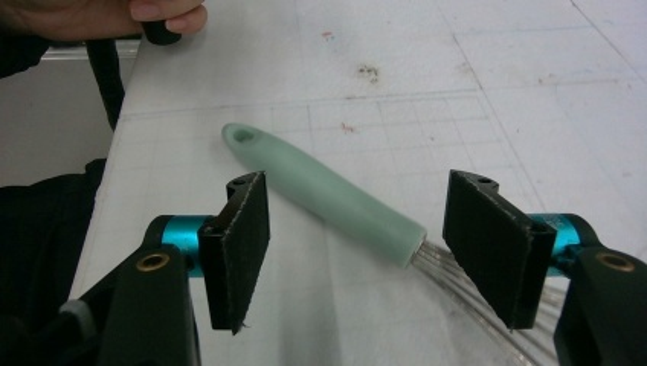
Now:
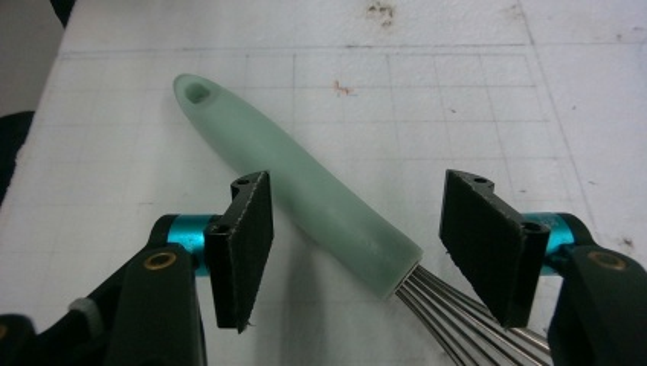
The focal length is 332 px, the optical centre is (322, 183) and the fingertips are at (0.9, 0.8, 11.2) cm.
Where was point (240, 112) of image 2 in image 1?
[277, 147]
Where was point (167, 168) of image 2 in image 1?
[219, 195]
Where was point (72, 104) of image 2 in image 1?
[136, 152]
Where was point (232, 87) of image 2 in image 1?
[267, 131]
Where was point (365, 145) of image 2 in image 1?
[371, 167]
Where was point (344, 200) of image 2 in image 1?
[365, 201]
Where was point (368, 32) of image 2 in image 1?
[361, 87]
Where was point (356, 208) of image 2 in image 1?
[373, 204]
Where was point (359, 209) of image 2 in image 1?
[375, 205]
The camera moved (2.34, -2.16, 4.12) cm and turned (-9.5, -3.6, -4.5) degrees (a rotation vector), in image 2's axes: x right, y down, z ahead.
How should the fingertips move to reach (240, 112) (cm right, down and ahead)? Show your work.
Same point in image 1: (277, 147)
Lens distortion: small
Corrected for the turn = (277, 147) rotated by (9.5, 3.6, 4.5) degrees = (302, 87)
Parallax in x = 302 - 240 = 62 px
Pixels from centre = 302 - 322 = -20 px
Depth = (focal length · move right - pixels from centre · move ahead) / parallax = (332 · 2.34 - (-20) · 4.12) / 62 = (776.88 - (-82.4)) / 62 = 859.28 / 62 = 13.9 cm
Right of the camera = (x - centre x) · depth / focal length = (240 - 322) · 13.9 / 332 = -3.4 cm
Down from the camera = (y - centre y) · depth / focal length = (112 - 183) · 13.9 / 332 = -3.0 cm
From the fingertips = (right, down, depth) - fingertips = (-3.4, -3.0, 13.9) - (0.9, 0.8, 11.2) = (-4.3, -3.8, 2.7) cm
Is that point where the fingertips would close? no
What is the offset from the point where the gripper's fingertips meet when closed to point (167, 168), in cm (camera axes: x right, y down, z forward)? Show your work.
Same point in image 1: (219, 195)
Lens distortion: small
Corrected for the turn = (219, 195) rotated by (9.5, 3.6, 4.5) degrees = (242, 133)
Parallax in x = 242 - 167 = 75 px
Pixels from centre = 242 - 322 = -80 px
Depth = (focal length · move right - pixels from centre · move ahead) / parallax = (332 · 2.34 - (-80) · 4.12) / 75 = (776.88 - (-329.6)) / 75 = 1106.48 / 75 = 14.8 cm
Right of the camera = (x - centre x) · depth / focal length = (167 - 322) · 14.8 / 332 = -6.9 cm
Down from the camera = (y - centre y) · depth / focal length = (168 - 183) · 14.8 / 332 = -0.7 cm
From the fingertips = (right, down, depth) - fingertips = (-6.9, -0.7, 14.8) - (0.9, 0.8, 11.2) = (-7.8, -1.5, 3.6) cm
Is that point where the fingertips would close? no
